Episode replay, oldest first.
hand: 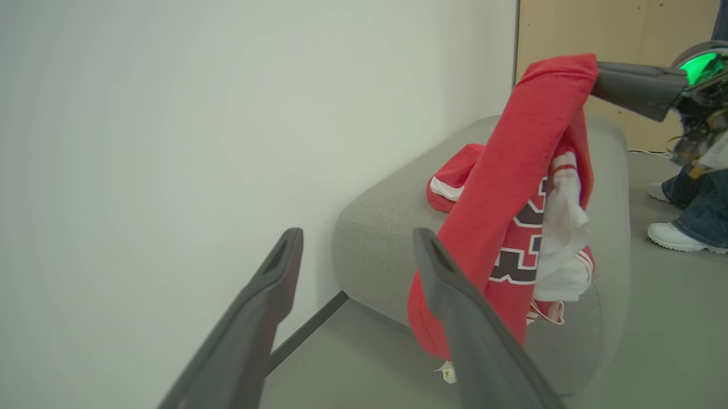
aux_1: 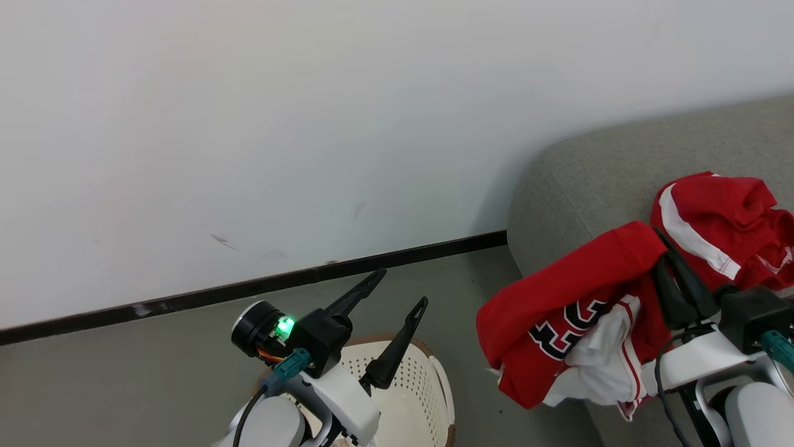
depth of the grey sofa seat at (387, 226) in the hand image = 22.3 in
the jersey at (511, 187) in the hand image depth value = 7.6 in
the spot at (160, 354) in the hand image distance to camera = 18.4 in
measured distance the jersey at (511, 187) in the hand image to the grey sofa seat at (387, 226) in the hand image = 15.0 in
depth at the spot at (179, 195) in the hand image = 17.7 in
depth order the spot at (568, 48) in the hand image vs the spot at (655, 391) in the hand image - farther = the spot at (568, 48) in the hand image
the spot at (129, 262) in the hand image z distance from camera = 16.2 in
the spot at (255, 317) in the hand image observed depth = 2.5 in
